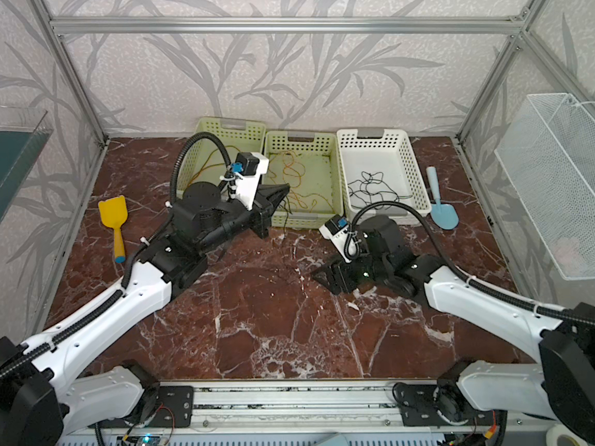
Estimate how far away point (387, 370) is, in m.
0.799
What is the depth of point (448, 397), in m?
0.653
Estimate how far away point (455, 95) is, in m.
1.177
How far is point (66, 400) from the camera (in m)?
0.484
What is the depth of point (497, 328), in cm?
51.4
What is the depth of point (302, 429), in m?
0.733
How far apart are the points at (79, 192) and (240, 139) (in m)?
0.514
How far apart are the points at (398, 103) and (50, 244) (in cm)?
108.9
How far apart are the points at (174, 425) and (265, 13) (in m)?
0.933
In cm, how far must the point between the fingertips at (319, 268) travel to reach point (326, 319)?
12.3
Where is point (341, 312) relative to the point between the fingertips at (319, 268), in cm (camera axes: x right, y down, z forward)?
5.6, 11.0, 2.7
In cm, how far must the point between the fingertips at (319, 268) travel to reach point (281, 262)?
13.3
